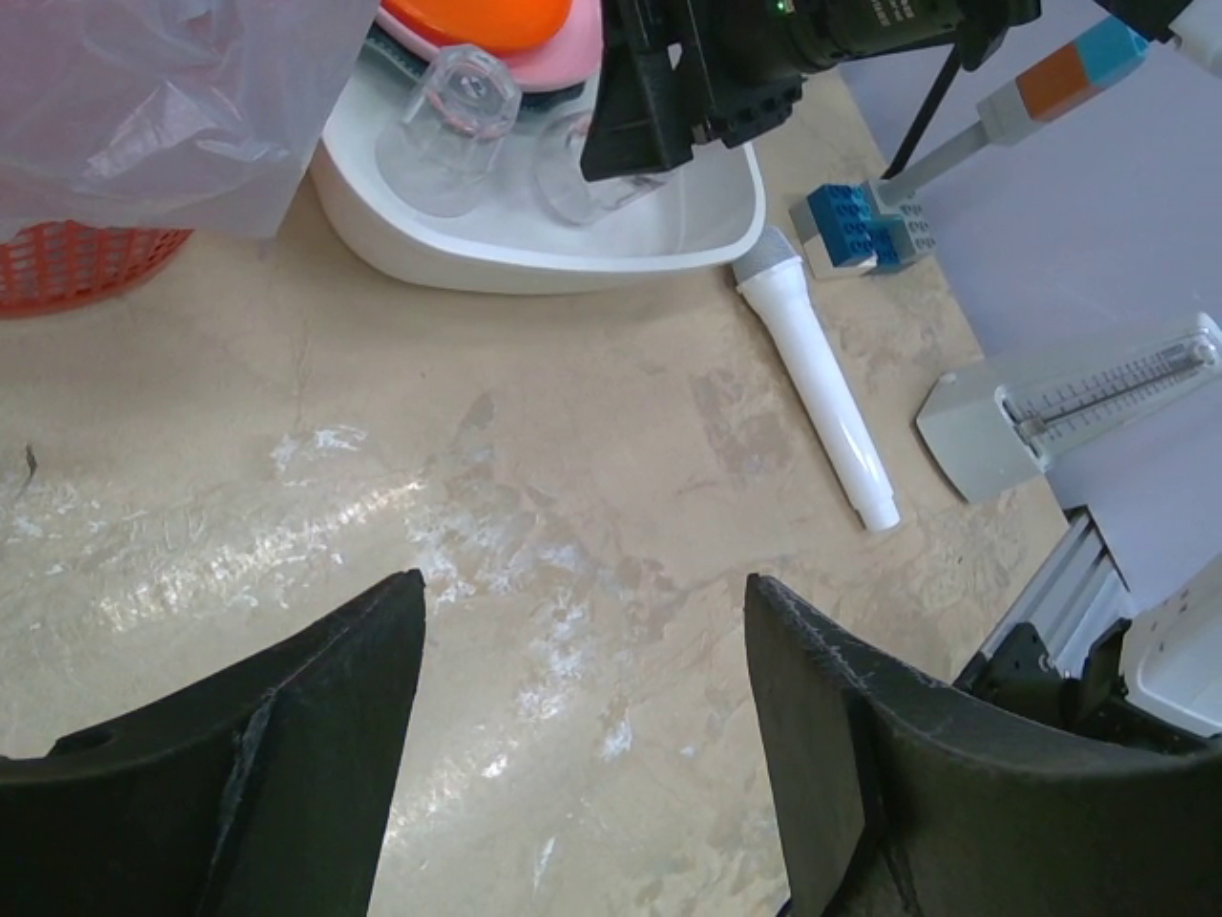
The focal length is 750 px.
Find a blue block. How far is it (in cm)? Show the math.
Pixel: (837, 205)
Opposite edges: (830, 185), (860, 262)
Size in the image = sqrt((860 - 830)^2 + (262 - 185)^2) = 83 px
True size: about 6.5 cm
Depth = focal length * true size / size in the image = 750 * 6.5 / 83 = 58.7 cm
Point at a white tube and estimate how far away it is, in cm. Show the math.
Pixel: (778, 295)
Opposite edges: (767, 271), (893, 523)
Size in the image = sqrt((893 - 767)^2 + (523 - 271)^2) = 282 px
True size: about 20.4 cm
Depth = focal length * true size / size in the image = 750 * 20.4 / 282 = 54.3 cm
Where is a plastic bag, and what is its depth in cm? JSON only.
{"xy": [155, 113], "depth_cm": 15.7}
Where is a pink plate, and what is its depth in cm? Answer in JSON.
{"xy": [566, 62], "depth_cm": 46.4}
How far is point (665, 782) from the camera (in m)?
0.407
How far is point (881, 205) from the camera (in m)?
0.614
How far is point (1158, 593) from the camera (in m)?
0.739
